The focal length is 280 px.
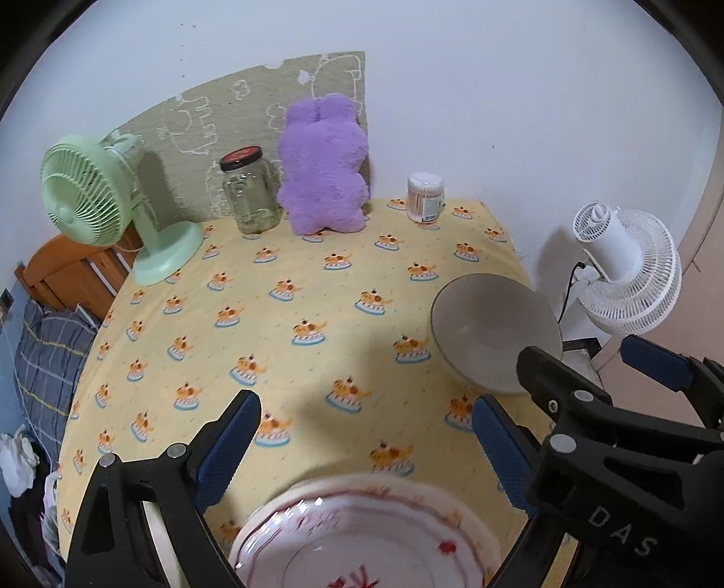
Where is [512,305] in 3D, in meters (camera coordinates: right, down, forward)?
(0.147, -0.011, 0.250)

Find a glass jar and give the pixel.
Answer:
(251, 194)

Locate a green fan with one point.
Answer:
(97, 204)

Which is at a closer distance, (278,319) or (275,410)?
(275,410)

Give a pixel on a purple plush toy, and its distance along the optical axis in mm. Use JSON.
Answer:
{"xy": [324, 170], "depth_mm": 346}

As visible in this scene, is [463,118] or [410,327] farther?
[463,118]

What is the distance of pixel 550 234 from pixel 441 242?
373 millimetres

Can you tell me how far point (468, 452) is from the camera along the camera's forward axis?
0.218 meters

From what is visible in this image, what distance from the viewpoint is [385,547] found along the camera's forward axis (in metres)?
0.153

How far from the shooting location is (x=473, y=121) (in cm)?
36.3

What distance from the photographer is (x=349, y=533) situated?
0.519 ft

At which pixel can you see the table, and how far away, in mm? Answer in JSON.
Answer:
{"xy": [290, 316], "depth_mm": 325}

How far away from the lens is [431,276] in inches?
13.84

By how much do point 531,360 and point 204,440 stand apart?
127mm

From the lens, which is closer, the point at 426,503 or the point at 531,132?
the point at 426,503

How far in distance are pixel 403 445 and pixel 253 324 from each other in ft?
0.727

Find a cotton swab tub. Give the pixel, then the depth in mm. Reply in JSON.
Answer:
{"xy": [425, 197], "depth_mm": 390}

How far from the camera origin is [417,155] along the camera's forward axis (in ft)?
1.387

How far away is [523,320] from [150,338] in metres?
0.473

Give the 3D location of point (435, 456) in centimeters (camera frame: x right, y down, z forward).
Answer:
(6.2, 12.5, 21.9)

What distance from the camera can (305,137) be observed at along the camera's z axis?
329 millimetres

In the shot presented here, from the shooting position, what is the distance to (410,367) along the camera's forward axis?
0.904 feet
